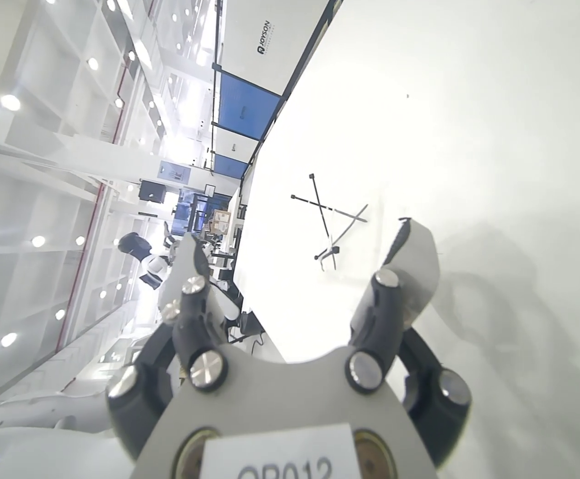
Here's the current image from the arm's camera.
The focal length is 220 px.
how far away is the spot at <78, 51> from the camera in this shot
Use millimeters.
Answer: 4493 mm
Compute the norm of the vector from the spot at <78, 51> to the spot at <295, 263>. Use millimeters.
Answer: 7741 mm
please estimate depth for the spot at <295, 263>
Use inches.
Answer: 12.5 in
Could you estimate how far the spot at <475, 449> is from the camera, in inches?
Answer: 3.6 in
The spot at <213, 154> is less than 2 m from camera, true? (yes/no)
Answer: no
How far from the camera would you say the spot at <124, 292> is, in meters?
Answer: 6.564 m
